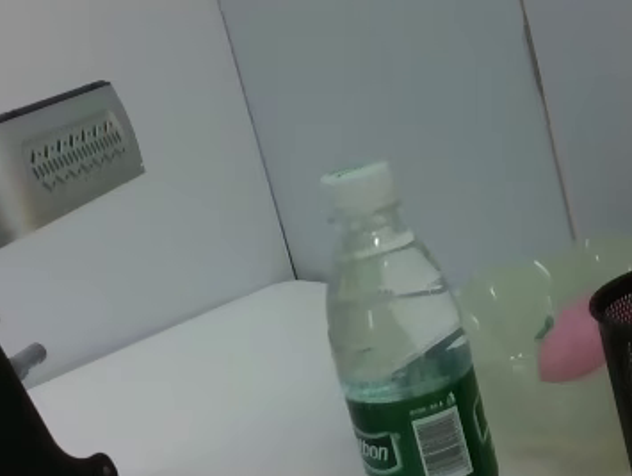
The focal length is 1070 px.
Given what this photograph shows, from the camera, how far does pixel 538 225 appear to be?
0.764m

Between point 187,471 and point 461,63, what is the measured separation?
1.124 ft

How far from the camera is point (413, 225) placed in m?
0.886

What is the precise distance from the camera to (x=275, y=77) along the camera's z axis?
98.8cm

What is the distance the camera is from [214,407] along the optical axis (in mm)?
771

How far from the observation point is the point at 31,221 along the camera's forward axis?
41.5 cm

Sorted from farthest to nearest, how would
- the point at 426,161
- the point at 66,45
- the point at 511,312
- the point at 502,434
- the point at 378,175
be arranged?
the point at 66,45 → the point at 426,161 → the point at 511,312 → the point at 502,434 → the point at 378,175

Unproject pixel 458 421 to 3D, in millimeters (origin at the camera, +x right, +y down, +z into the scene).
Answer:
(61, 79, 464)

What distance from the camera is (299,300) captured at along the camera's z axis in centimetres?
99.4

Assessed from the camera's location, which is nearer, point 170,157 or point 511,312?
point 511,312

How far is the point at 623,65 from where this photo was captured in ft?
2.152

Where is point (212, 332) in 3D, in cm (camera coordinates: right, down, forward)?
(-9.2, 8.4, 96.6)

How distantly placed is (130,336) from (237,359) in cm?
17.1

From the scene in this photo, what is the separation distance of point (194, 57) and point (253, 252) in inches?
7.72

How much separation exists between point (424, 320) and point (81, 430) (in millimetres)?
419

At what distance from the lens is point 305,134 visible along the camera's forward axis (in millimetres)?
978

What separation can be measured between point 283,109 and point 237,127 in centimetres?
7.0

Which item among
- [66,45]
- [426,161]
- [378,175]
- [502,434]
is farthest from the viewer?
[66,45]

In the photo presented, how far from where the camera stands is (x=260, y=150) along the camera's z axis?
3.453ft

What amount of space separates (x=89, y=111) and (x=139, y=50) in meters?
0.566

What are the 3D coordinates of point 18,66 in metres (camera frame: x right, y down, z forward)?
(-0.256, -0.148, 0.939)
